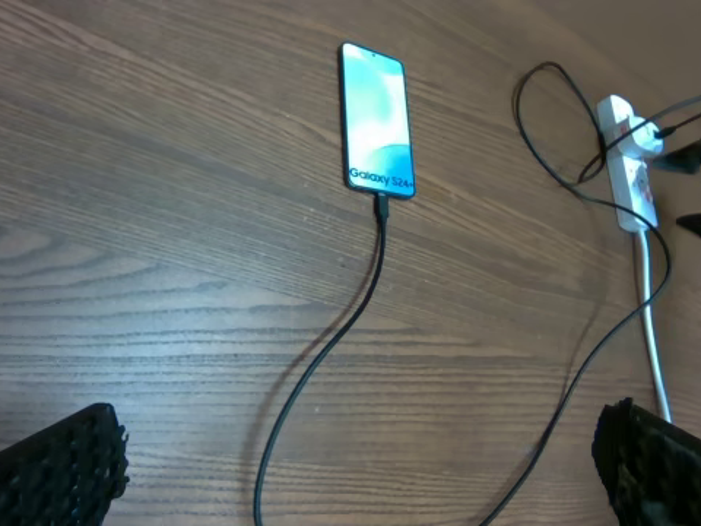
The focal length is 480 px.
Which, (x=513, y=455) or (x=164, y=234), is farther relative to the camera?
(x=513, y=455)

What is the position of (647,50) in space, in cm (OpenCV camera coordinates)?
(48.4, -34.6, 76.6)

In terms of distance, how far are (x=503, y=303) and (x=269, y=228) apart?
10.25 inches

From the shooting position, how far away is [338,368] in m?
0.378

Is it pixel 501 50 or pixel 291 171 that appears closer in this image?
pixel 291 171

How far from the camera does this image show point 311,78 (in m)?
0.444

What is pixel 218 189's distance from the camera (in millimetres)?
367

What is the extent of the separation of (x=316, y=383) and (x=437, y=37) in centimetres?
42.6

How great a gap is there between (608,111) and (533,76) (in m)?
0.139

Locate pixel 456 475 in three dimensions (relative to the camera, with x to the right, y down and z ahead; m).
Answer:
(0.092, 0.184, 0.409)

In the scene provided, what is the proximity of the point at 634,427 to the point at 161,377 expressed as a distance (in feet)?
0.961

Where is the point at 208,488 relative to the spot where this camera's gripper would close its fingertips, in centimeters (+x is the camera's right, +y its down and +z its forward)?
(-9.2, 11.4, 21.3)

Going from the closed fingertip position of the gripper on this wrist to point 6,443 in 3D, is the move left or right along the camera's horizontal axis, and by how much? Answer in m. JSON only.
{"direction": "left", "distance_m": 0.191}

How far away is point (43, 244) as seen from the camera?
297mm

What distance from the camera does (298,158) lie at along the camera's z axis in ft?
1.353

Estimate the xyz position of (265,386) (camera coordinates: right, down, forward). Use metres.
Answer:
(-0.062, 0.090, 0.345)

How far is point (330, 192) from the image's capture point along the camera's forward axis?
0.420m

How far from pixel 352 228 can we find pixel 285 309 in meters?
0.099

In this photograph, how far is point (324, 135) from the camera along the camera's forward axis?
434 millimetres

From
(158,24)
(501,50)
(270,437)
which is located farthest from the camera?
(501,50)

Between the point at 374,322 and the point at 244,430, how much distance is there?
0.139 meters

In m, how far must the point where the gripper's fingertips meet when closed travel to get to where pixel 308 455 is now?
0.276

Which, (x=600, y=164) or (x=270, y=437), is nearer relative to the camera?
(x=270, y=437)

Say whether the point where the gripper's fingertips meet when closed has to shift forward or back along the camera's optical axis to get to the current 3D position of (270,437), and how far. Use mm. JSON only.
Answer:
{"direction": "forward", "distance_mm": 239}

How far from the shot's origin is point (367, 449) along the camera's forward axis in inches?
14.70

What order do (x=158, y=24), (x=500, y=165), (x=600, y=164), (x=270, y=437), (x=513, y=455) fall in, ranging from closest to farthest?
(x=270, y=437)
(x=158, y=24)
(x=513, y=455)
(x=500, y=165)
(x=600, y=164)

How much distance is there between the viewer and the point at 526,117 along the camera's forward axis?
0.607m
